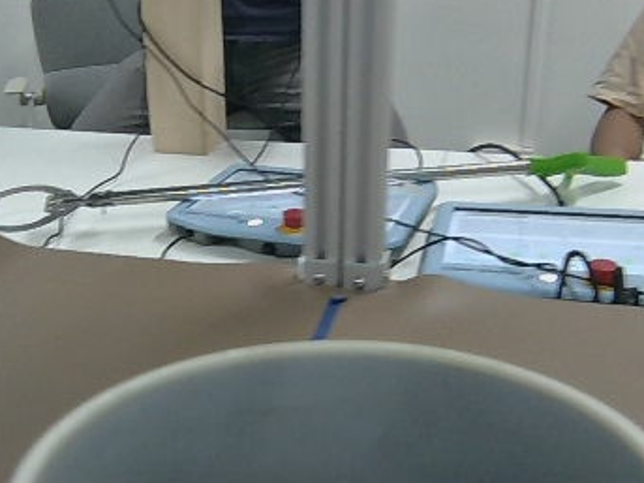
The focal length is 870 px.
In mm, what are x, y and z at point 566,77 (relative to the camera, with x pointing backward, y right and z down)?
(-2491, 682, -459)

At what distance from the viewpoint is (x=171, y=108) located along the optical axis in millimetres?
1350

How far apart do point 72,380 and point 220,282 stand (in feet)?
0.555

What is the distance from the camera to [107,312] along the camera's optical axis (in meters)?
0.666

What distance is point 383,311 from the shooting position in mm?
663

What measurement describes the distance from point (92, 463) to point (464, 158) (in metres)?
1.187

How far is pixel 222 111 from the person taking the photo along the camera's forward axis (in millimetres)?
1389

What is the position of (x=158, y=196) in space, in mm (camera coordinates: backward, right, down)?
(-1109, -211, -58)

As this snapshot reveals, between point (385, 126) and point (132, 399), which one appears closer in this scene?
point (132, 399)

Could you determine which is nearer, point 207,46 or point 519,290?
point 519,290

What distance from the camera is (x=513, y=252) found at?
37.27 inches

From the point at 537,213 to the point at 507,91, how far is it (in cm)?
155.2

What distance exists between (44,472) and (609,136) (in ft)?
5.441

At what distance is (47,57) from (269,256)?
1838 mm

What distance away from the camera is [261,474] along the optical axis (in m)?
0.142

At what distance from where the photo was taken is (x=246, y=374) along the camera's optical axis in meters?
0.139

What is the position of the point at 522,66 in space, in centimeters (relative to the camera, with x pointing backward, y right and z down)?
(-249.3, 56.4, -49.2)

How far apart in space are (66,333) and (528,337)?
0.336 meters

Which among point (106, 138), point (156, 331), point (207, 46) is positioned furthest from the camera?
point (106, 138)

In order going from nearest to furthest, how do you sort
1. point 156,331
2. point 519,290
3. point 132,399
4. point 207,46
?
point 132,399 → point 156,331 → point 519,290 → point 207,46

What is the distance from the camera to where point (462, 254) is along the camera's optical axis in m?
0.944

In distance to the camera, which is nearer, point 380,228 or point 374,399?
point 374,399

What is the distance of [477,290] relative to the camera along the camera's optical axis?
696 mm
